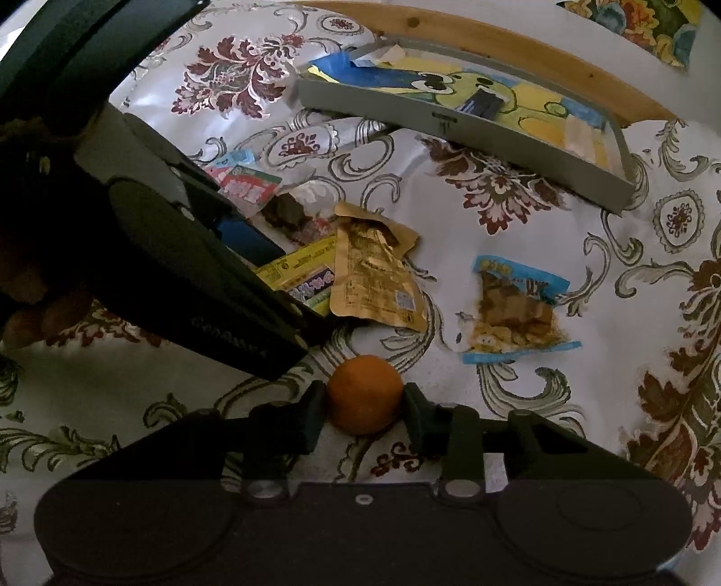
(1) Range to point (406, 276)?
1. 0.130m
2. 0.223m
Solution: 2
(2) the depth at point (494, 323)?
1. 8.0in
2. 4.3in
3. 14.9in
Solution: 1
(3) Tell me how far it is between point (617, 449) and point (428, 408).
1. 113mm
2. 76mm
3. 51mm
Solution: 1
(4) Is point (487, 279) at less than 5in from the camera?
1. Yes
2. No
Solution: 2
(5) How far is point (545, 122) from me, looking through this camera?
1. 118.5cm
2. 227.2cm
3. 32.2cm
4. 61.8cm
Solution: 3
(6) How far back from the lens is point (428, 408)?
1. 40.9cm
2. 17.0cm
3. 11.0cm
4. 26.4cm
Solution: 3
